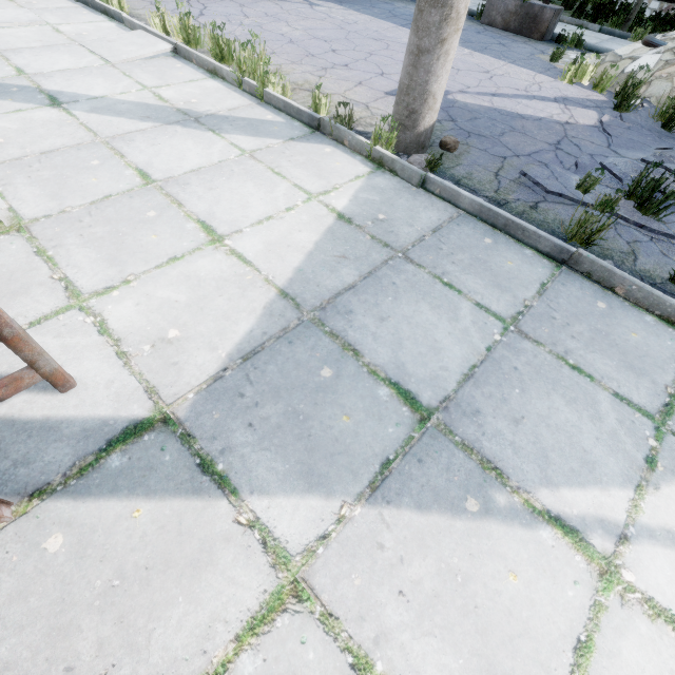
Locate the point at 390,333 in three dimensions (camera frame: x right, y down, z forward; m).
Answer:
(0.35, -0.02, 2.21)

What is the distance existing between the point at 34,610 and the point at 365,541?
1268 mm

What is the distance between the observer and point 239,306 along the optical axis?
7.29 feet

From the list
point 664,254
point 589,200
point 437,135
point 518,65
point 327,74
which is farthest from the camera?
point 518,65

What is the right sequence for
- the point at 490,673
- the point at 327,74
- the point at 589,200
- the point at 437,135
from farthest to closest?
the point at 327,74, the point at 437,135, the point at 589,200, the point at 490,673

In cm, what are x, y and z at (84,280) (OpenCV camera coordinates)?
(-166, -38, 222)

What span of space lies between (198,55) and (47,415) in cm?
530

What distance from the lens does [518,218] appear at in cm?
296

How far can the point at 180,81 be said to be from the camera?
4.43m

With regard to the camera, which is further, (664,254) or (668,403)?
(664,254)

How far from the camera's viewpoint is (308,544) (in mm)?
1456

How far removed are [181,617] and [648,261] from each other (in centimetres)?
419

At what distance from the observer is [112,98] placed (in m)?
3.91

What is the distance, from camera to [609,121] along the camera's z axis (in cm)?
506

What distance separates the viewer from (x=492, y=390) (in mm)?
2027

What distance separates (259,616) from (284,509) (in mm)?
376

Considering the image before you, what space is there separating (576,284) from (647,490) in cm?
160

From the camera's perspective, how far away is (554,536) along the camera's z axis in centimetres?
158

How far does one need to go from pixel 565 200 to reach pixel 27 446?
474 centimetres

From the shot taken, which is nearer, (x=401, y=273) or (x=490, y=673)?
(x=490, y=673)

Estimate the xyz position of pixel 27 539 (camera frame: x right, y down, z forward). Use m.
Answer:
(-1.25, 0.82, 1.37)

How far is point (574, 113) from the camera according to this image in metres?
5.30

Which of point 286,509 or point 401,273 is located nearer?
point 286,509
